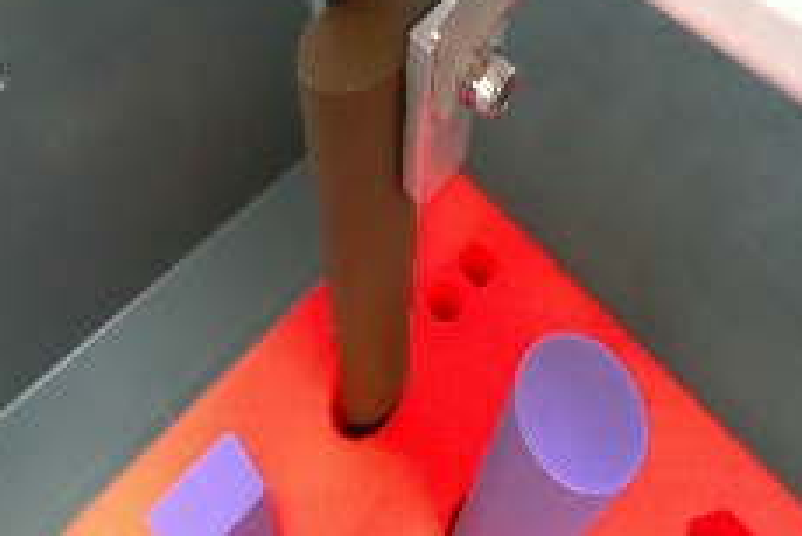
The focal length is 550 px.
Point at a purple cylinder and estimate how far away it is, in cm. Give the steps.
Pixel: (569, 436)
Opposite edges: (486, 455), (603, 504)
Span in pixels = sqrt((603 - 486)^2 + (504 - 455)^2) = 127 px
Physical span ≈ 3.3 cm
Depth = focal length * physical span / span in pixels = 550 * 3.3 / 127 = 14.3 cm
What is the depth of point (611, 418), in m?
0.13
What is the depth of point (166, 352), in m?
0.31
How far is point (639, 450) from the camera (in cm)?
13.1
